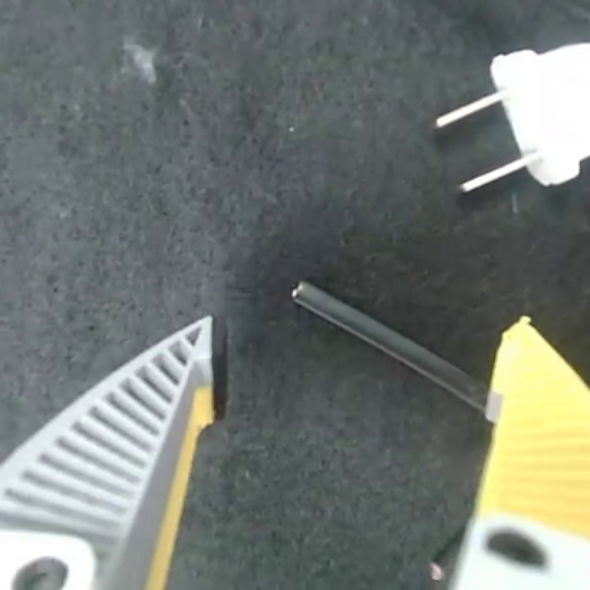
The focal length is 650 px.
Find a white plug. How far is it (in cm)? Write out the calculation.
Location: (573, 98)
Edges: (576, 45), (589, 155)
Span in the image = √((589 − 576)² + (155 − 45)²) = 111 px
Real span ≈ 1.9 cm
Depth = focal length × real span / span in the image = 650 × 1.9 / 111 = 11.1 cm
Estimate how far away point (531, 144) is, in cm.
11.4
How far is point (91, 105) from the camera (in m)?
0.125
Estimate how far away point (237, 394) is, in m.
0.136
